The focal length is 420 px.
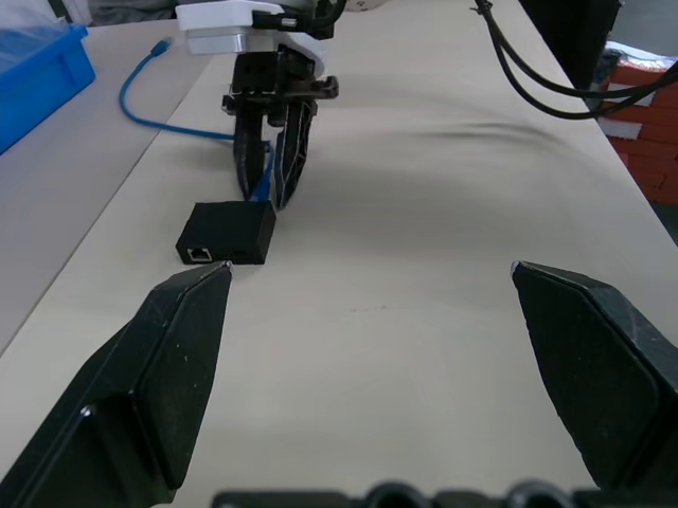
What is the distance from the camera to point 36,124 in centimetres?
44.4

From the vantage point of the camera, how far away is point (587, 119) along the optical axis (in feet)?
1.110

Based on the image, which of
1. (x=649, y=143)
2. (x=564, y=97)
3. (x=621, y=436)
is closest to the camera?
(x=621, y=436)

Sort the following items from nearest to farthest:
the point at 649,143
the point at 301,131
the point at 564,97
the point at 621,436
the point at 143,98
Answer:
1. the point at 621,436
2. the point at 301,131
3. the point at 564,97
4. the point at 143,98
5. the point at 649,143

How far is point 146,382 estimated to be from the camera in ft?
0.195

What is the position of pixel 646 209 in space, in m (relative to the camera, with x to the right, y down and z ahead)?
(0.201, -0.031, 0.269)

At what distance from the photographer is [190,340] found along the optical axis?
0.074 meters

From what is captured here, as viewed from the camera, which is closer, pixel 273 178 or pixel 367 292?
pixel 367 292

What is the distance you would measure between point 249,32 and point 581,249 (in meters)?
0.232

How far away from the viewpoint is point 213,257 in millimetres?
262

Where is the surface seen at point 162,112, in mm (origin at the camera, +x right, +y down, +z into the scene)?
(-184, -150, 433)

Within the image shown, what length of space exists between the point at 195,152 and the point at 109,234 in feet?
0.352

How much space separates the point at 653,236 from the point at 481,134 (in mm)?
147

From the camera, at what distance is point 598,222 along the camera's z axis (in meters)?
0.266

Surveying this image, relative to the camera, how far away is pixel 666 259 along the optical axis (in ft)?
0.786

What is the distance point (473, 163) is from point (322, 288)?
0.160 meters

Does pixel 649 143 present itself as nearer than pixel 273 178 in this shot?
No

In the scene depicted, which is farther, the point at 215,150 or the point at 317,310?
the point at 215,150

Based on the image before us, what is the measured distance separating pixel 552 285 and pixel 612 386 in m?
0.025

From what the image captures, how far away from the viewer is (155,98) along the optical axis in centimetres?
46.1

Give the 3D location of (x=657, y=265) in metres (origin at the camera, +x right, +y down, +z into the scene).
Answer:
(0.184, 0.005, 0.238)

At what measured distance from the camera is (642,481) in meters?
0.062

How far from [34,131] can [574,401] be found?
1.774ft
